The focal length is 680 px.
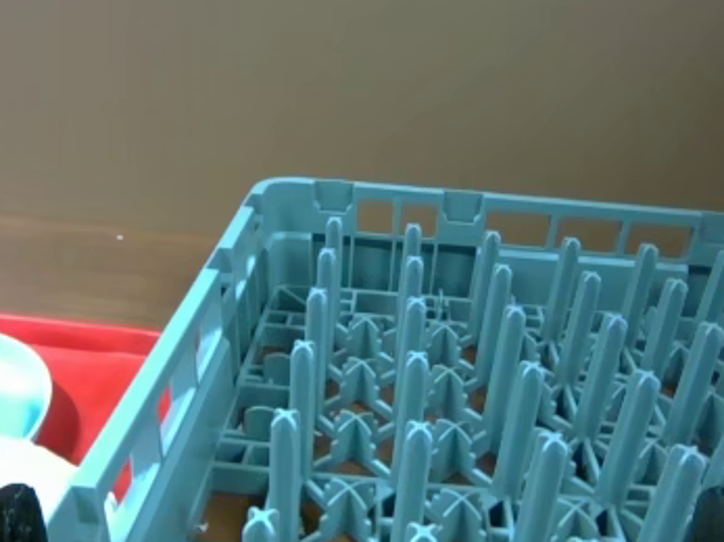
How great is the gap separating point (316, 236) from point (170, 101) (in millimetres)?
204

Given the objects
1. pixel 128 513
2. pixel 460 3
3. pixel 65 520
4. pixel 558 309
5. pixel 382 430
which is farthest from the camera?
pixel 460 3

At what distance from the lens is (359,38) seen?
55.3 centimetres

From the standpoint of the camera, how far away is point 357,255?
0.50m

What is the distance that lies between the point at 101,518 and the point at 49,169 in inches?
19.61

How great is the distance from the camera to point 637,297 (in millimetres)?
467

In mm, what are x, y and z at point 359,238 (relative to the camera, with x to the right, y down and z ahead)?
(-1, -24, 499)

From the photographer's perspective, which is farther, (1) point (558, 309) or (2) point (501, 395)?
(1) point (558, 309)

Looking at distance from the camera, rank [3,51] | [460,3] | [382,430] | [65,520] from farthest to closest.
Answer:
[3,51], [460,3], [382,430], [65,520]

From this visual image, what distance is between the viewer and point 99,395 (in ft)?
1.34

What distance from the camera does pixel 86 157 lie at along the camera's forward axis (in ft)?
2.04

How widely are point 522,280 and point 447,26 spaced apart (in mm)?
215

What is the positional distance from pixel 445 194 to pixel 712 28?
255 mm

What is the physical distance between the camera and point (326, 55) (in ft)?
1.84

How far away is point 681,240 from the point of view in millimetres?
498

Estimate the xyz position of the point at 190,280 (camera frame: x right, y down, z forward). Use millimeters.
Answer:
(-141, 8, 560)

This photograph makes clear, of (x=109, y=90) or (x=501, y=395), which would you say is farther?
(x=109, y=90)

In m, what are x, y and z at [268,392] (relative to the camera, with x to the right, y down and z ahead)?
(-0.053, 0.070, 0.387)

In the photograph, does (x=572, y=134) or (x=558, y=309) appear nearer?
(x=558, y=309)

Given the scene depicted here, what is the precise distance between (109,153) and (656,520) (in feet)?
1.75

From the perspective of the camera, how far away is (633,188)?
22.89 inches

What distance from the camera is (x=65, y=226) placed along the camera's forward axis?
642 millimetres

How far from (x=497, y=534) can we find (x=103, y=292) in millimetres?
361
